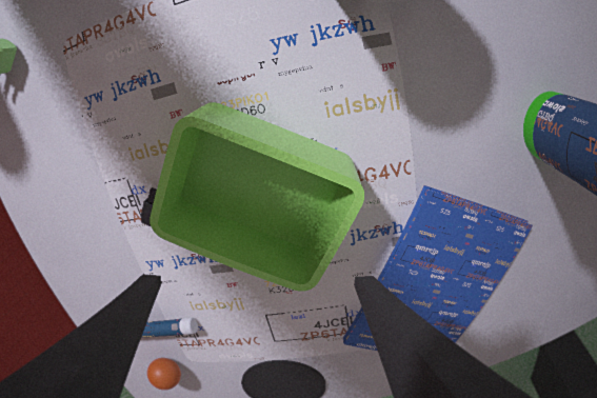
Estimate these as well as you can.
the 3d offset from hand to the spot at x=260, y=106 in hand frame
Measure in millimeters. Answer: 2 millimetres to the right, then 58 millimetres up, then 147 millimetres forward
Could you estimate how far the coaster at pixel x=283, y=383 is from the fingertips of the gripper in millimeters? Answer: Approx. 311 millimetres
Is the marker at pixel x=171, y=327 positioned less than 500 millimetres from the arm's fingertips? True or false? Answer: True
